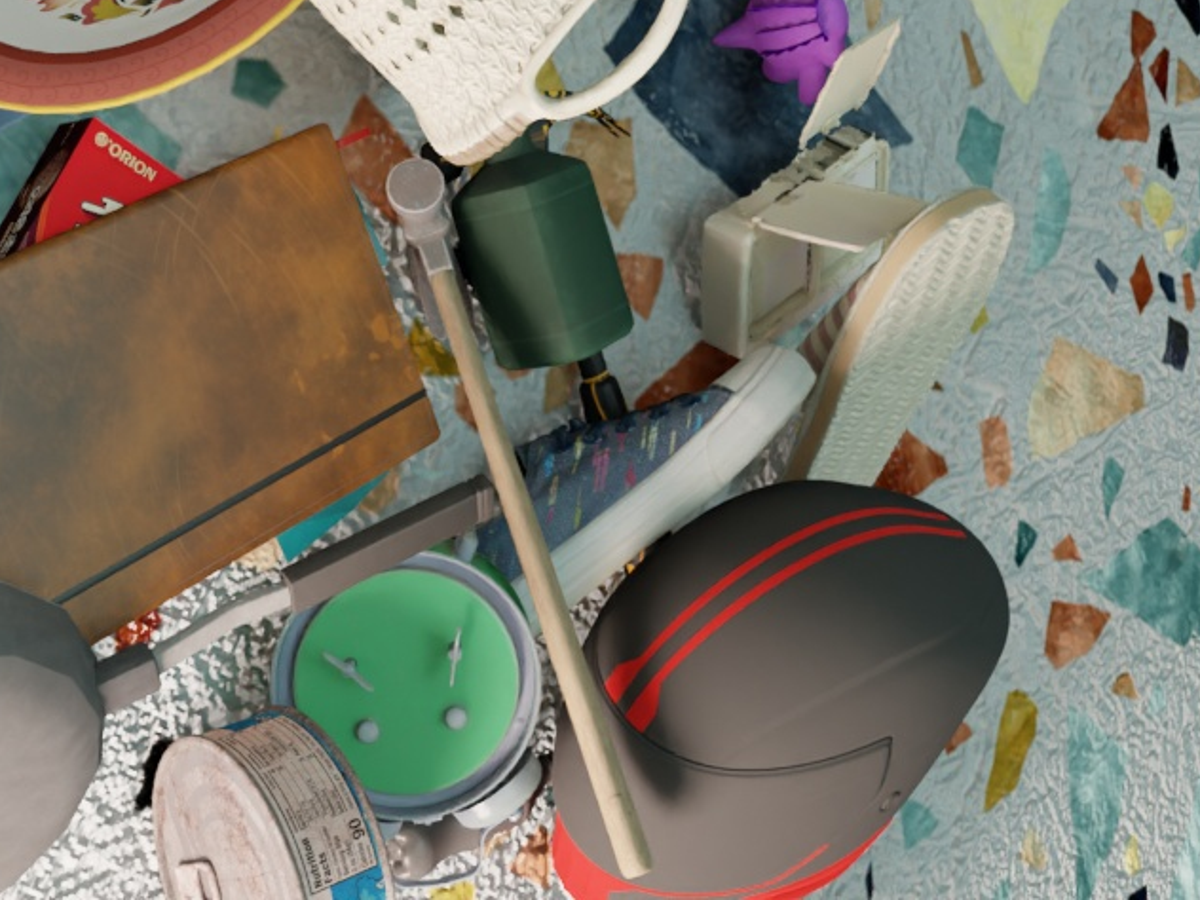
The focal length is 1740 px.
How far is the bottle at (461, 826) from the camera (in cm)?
88.0
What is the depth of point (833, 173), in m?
0.944
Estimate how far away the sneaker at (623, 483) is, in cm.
89.5
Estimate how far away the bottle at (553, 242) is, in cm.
87.0
